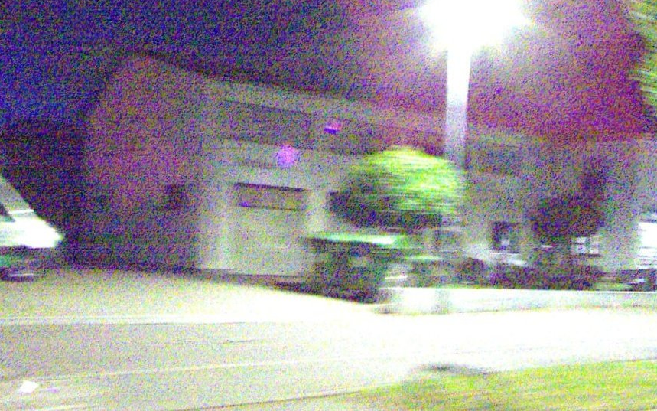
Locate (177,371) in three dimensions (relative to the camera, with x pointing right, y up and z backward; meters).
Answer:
(-1.55, -1.63, -7.52)

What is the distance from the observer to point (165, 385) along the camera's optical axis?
6961 mm

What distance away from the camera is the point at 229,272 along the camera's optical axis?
22338 mm

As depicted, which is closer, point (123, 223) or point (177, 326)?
point (177, 326)

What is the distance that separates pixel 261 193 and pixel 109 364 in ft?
58.6

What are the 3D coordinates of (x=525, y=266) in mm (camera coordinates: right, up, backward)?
(8033, -2521, -33649)

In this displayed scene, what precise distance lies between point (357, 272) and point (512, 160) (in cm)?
1809

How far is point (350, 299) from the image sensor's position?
1618cm

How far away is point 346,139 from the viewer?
90.3 feet

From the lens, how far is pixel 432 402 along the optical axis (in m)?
6.95

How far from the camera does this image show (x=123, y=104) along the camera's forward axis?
1117 inches

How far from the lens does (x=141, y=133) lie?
27.0 m

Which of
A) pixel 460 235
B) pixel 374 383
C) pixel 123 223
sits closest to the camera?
pixel 374 383

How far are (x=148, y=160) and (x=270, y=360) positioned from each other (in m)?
19.1

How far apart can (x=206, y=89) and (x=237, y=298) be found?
10633 mm

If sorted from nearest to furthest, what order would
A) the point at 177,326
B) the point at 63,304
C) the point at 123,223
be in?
the point at 177,326 < the point at 63,304 < the point at 123,223

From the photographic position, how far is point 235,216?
80.9 ft

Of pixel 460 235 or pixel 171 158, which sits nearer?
pixel 171 158

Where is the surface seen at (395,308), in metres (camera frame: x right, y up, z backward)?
(1.26, -1.96, -15.24)

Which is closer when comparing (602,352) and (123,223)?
(602,352)

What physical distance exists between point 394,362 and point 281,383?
2.08 m

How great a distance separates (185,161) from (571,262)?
15.8m

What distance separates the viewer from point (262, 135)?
25.2 m
